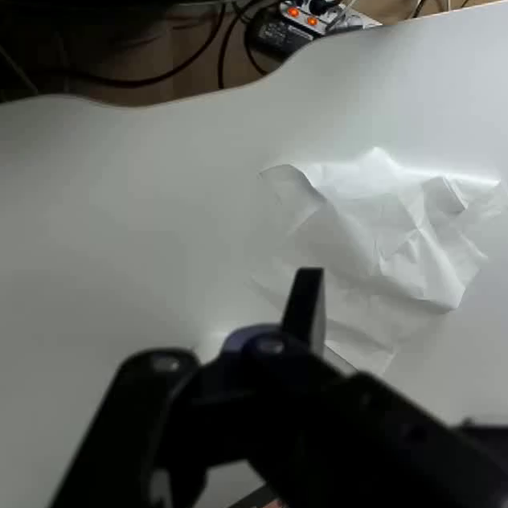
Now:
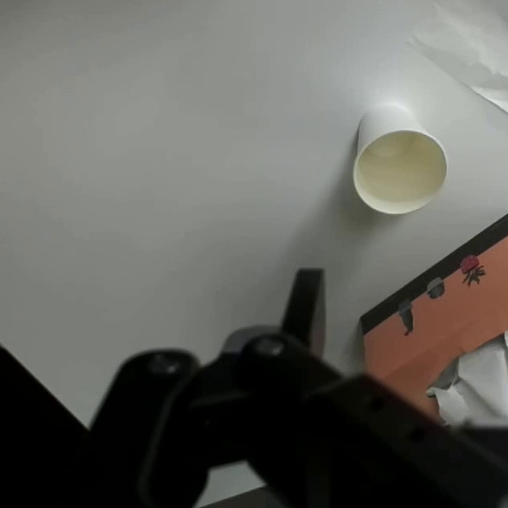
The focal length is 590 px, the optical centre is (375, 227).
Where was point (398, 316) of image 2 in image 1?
out of view
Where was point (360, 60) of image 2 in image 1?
[199, 293]
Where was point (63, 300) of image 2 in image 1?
out of view
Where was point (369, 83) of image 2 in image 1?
[205, 314]
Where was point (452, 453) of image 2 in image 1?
on the gripper
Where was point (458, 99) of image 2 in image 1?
hidden
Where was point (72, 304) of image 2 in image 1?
out of view
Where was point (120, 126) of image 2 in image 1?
out of view
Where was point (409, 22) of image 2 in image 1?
[248, 266]
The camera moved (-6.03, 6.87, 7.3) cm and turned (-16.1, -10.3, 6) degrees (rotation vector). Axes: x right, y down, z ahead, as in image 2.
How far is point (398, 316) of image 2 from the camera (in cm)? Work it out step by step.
Same point in image 1: out of view, so can't triangulate
Estimated depth ≈ 71.3 cm
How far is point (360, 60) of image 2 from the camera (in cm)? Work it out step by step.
Same point in image 1: (199, 293)
Lens distortion: small
With the camera's turn undone = (199, 293) rotated by (16.1, 10.3, -6) degrees = (309, 139)
Parallax in y = 139 − 60 = 79 px
Pixels from centre = 139 − 227 = -88 px
Depth = (focal length × move down − pixels from centre × move ahead) ÷ parallax = (590 × 6.87 − (-88) × 7.3) ÷ 79 = (4053.3 − (-642.4)) ÷ 79 = 4695.7 ÷ 79 = 59.4 cm
